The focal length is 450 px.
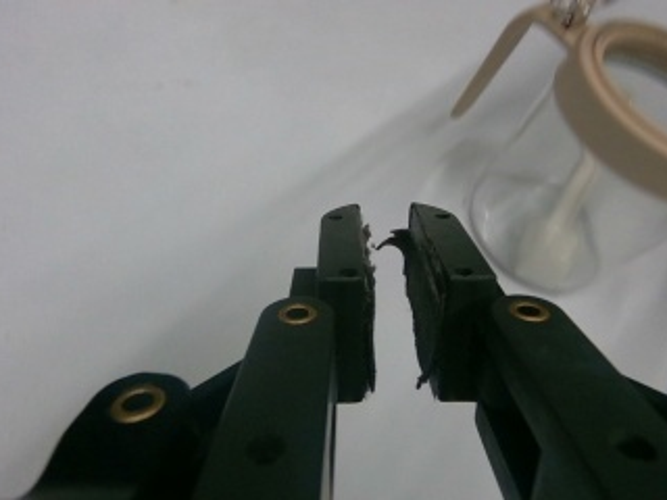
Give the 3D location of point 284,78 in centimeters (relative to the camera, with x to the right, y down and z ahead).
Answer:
(-2.7, -9.5, 25.2)

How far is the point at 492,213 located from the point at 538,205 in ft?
0.097

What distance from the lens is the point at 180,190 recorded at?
0.204 meters

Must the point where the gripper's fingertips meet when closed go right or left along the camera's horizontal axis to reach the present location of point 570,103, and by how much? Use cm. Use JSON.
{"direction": "right", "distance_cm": 7.0}

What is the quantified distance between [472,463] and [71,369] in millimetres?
149

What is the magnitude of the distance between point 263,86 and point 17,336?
16.2 cm

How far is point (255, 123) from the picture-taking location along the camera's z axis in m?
0.231

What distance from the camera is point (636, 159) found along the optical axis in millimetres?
145

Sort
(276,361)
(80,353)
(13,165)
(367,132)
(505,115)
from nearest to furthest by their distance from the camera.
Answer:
(276,361)
(80,353)
(13,165)
(367,132)
(505,115)

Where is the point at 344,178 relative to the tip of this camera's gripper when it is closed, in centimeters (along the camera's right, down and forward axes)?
(-0.9, -3.8, 11.5)

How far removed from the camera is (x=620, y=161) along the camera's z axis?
5.87 inches

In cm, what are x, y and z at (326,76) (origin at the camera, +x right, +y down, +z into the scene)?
(-0.4, -10.0, 26.1)

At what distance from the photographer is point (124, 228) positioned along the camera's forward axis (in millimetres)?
190

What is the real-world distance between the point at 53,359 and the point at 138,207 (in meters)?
0.068

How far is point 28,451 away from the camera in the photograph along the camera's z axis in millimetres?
146

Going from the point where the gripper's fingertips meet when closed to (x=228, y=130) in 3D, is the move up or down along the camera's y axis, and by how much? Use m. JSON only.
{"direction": "up", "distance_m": 0.061}

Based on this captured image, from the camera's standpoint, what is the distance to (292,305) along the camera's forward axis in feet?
0.252

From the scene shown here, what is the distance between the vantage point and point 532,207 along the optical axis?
201 millimetres

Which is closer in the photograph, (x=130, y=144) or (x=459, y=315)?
(x=459, y=315)

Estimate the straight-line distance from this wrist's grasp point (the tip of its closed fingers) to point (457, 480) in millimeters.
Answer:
104

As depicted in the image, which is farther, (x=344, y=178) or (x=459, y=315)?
(x=344, y=178)

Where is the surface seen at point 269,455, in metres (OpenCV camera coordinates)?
(-0.007, 0.022, 0.048)

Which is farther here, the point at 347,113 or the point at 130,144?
the point at 347,113

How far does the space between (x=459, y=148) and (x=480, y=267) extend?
189 millimetres

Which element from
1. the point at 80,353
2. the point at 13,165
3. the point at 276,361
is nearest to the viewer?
the point at 276,361

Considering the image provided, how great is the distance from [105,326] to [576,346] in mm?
161

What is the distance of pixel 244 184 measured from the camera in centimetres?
21.2
